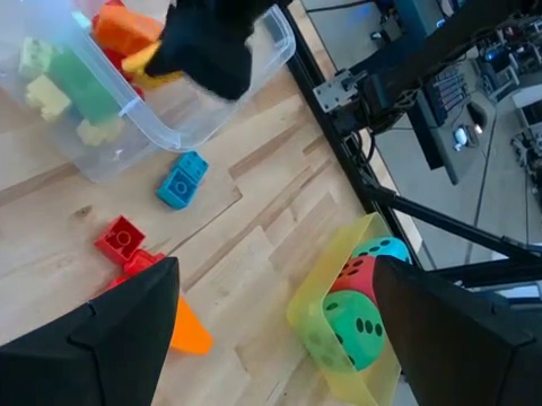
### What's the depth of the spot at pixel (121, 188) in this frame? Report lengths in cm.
Roughly 36.8 centimeters

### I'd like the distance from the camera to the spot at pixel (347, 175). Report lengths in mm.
Roughly 726 millimeters

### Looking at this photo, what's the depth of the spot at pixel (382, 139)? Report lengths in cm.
Roughly 296.4 centimeters

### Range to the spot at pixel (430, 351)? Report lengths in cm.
Roughly 8.2 centimeters

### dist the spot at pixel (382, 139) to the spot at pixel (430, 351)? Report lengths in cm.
Roughly 305.0 centimeters

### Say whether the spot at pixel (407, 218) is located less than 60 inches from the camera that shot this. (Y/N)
Y

